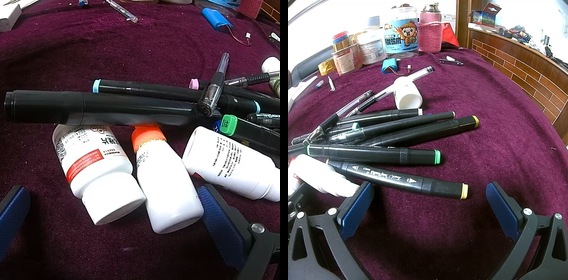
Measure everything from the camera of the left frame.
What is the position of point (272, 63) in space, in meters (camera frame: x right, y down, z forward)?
(0.161, -0.086, 0.181)

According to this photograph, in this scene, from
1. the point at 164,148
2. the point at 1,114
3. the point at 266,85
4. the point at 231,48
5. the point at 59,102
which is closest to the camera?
the point at 59,102

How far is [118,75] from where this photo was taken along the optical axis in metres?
0.171

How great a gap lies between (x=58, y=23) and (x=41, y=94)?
225 millimetres

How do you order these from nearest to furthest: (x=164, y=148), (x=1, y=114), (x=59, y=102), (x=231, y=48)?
(x=59, y=102), (x=164, y=148), (x=1, y=114), (x=231, y=48)

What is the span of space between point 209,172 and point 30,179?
10.8 centimetres

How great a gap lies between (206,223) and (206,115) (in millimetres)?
66

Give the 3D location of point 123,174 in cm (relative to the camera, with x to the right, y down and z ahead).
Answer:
(-0.8, 1.6, 9.2)

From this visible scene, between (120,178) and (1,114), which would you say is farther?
(1,114)

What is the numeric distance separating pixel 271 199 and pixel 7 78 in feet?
0.816

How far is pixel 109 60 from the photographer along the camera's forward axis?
182 mm

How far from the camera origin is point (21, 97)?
0.072m

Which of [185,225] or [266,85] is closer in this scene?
[185,225]

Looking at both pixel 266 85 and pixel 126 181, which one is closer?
pixel 126 181

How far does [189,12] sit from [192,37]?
0.109 metres

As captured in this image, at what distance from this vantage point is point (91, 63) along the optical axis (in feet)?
0.586

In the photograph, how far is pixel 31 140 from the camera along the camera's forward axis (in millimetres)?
124

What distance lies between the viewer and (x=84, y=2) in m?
0.256

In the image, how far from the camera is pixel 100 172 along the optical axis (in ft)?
0.283

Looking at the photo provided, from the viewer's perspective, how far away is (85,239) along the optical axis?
0.311 ft

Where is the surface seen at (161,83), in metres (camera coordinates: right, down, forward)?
(0.020, -0.050, 0.170)

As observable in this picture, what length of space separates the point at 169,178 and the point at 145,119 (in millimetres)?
35

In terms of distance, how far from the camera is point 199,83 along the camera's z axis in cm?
15.5
